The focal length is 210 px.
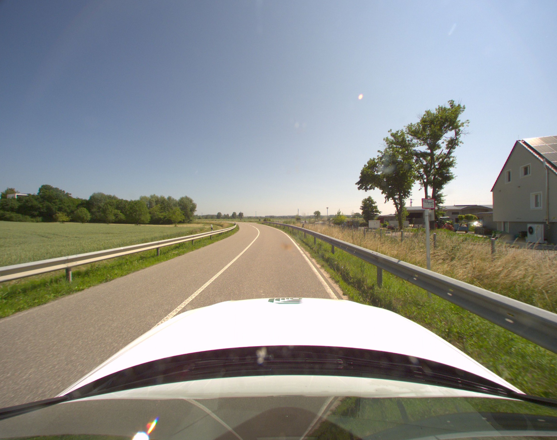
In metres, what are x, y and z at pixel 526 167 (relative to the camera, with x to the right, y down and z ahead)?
(25.26, -5.23, 21.57)

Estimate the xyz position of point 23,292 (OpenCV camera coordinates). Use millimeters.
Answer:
(-5687, 1606, 4579)

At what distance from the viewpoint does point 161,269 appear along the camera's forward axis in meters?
7.01

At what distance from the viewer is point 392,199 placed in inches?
1498

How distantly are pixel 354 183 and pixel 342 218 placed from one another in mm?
14743

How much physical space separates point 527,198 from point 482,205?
62.4 m

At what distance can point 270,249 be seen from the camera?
10948mm

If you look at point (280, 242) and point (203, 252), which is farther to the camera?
point (280, 242)

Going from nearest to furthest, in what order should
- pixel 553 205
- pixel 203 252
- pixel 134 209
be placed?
pixel 203 252 → pixel 553 205 → pixel 134 209

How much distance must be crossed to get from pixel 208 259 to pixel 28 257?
36.9 ft

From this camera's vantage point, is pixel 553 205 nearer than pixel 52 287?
No

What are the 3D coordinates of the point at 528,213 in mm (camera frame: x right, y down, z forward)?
(24716, -558, 20935)

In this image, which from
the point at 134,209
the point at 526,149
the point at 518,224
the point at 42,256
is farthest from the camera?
the point at 134,209

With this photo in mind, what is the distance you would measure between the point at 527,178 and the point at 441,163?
30.7ft

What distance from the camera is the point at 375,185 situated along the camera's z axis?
41832 millimetres

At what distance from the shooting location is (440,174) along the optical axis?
28.1 metres

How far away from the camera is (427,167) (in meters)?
30.1

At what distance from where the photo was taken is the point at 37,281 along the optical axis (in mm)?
5174

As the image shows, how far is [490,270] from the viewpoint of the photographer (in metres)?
5.43

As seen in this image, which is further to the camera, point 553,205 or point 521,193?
point 521,193

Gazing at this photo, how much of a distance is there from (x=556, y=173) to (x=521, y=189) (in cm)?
509

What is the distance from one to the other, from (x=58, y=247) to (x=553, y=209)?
3942 cm

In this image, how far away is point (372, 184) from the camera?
4191 centimetres
